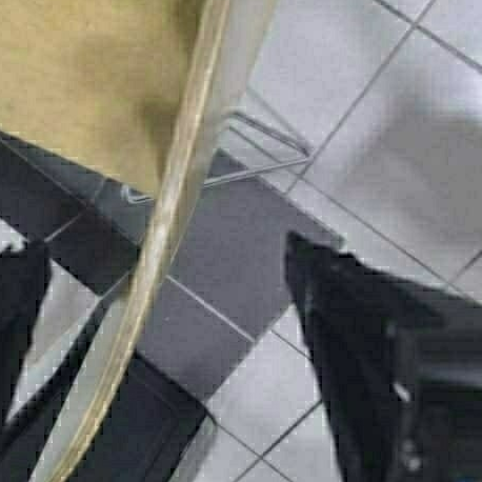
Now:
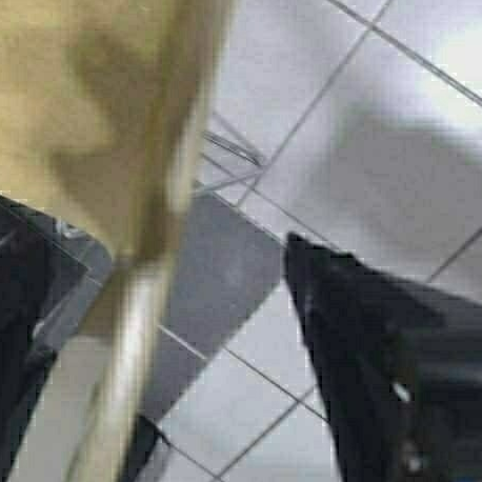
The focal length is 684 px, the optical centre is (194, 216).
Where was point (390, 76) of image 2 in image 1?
[433, 70]
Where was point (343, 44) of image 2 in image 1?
[389, 40]
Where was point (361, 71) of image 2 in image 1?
[406, 65]
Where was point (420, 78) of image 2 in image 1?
[461, 72]
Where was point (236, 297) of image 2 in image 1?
[283, 281]
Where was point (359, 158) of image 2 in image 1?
[402, 148]
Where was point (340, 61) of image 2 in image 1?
[386, 56]
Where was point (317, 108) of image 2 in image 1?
[363, 101]
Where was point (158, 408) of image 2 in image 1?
[207, 390]
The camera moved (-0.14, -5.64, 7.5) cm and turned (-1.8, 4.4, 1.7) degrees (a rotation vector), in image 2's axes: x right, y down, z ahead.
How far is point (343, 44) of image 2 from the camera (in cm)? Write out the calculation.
Match in image 1: (389, 40)
Lens distortion: small
Without the rotation = (389, 40) rotated by (1.8, -4.4, -1.7) degrees = (329, 15)
Shift in y = 15 − 44 = -29 px
Pixels from centre = 15 − 216 = -201 px
Depth = (focal length × move down − pixels from centre × move ahead) ÷ shift = (684 × (-5.64) − (-201) × 7.5) ÷ (-29) = (-3857.76 − (-1507.5)) ÷ (-29) = -2350.26 ÷ (-29) = 81.0 cm
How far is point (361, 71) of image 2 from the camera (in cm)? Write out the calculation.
Match in image 1: (406, 65)
Lens distortion: small
Without the rotation = (406, 65) rotated by (1.8, -4.4, -1.7) degrees = (346, 40)
Shift in y = 40 − 71 = -31 px
Pixels from centre = 40 − 216 = -176 px
Depth = (focal length × move down − pixels from centre × move ahead) ÷ shift = (684 × (-5.64) − (-176) × 7.5) ÷ (-31) = (-3857.76 − (-1320)) ÷ (-31) = -2537.76 ÷ (-31) = 81.9 cm
